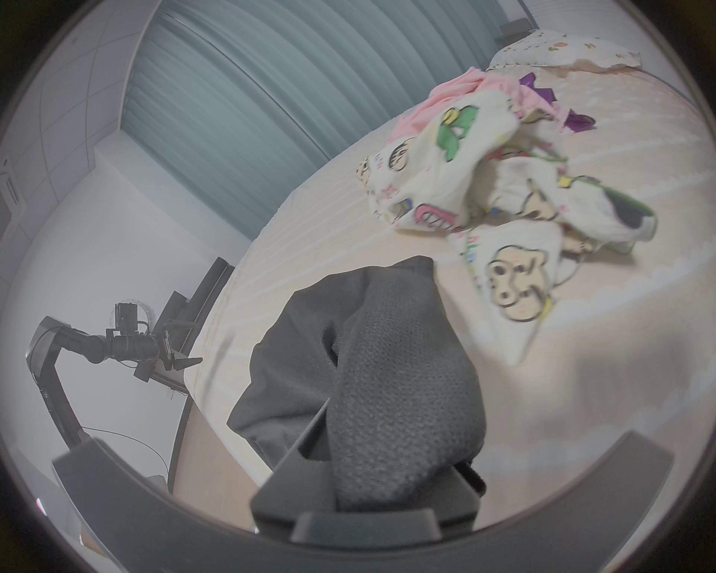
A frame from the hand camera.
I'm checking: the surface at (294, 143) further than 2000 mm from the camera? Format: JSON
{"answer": false}

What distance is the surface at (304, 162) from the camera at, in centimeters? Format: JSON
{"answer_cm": 145}

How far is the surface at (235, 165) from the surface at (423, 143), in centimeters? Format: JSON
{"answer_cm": 213}

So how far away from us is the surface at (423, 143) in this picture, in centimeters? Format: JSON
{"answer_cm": 14}

